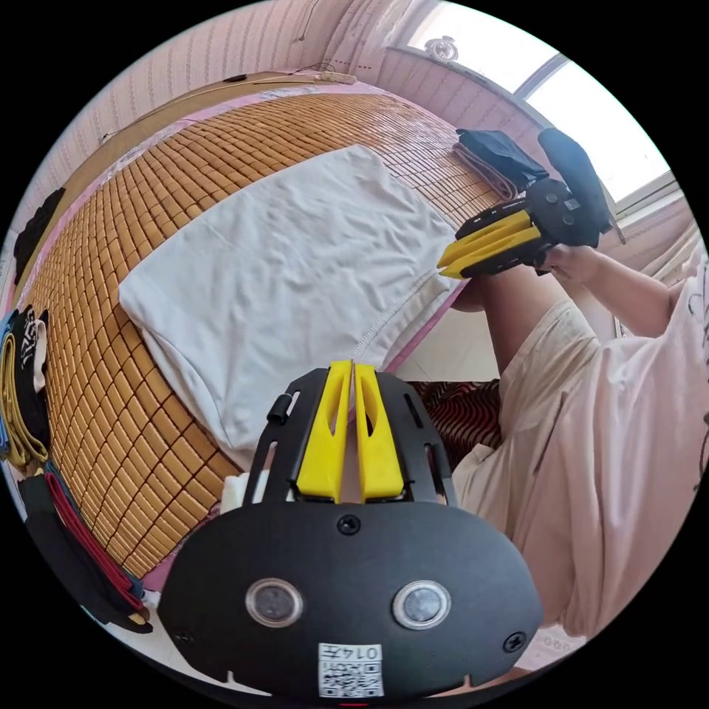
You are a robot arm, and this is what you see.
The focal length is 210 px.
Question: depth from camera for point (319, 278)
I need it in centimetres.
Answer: 22.9 centimeters

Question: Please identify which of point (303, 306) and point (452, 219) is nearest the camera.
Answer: point (303, 306)

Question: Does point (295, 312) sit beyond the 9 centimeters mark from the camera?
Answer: yes

